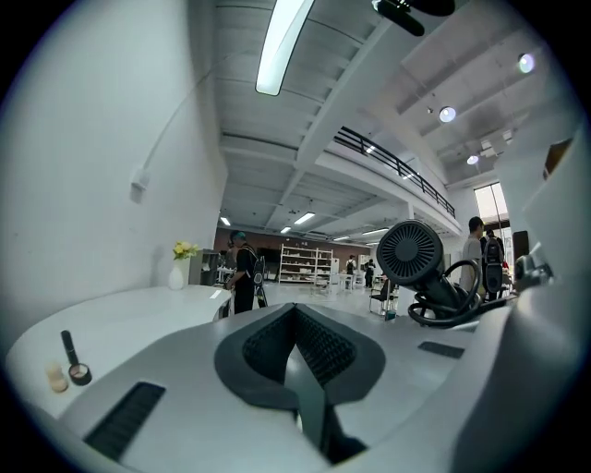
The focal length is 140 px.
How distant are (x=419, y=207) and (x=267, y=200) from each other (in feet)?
12.716

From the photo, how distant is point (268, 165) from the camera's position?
232.8 cm

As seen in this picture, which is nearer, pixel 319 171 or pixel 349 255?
pixel 319 171

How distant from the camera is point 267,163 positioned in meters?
2.261

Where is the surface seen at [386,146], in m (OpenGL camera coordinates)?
(2.733, 2.694, -3.248)

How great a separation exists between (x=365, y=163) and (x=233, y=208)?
4.168 metres

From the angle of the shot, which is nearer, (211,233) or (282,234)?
(211,233)

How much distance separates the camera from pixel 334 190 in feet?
10.081

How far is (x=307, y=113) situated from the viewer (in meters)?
1.267

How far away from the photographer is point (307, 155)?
170.8 centimetres

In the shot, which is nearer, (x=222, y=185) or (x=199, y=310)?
(x=199, y=310)

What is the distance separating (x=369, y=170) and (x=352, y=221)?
2608 millimetres

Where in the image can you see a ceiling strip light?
[283, 42]

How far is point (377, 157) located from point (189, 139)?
132.80 inches

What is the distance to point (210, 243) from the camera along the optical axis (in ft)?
6.912

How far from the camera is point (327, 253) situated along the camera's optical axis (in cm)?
541.5

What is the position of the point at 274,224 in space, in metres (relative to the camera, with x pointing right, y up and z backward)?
(-0.708, 0.456, -5.077)

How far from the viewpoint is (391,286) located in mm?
2912
